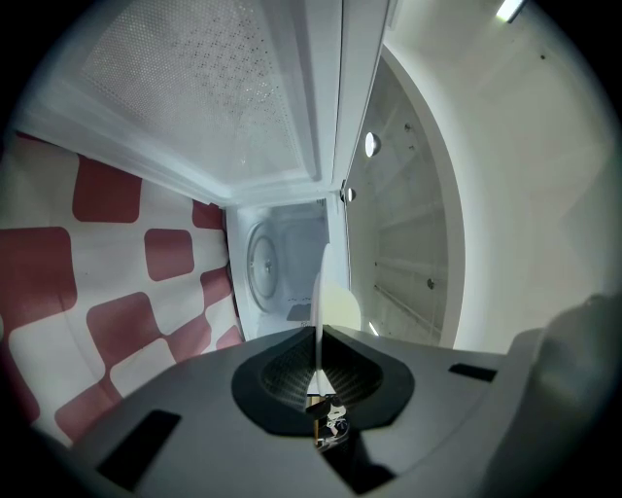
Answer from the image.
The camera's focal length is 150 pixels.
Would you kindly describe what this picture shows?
A gripper holding a thin, pale object points towards an open microwave, with a red and white checked surface on the left.
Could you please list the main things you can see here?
I can see an open microwave, a red and white checked surface, a curved white panel and a gripper holding a thin, pale object.
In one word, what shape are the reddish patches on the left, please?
Square
Depth reading at pixel 190,294?
about 19.1 cm
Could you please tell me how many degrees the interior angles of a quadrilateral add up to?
360 degrees
Need the farther of pixel 336,266 and the turntable at 262,266 from the camera.
the turntable at 262,266
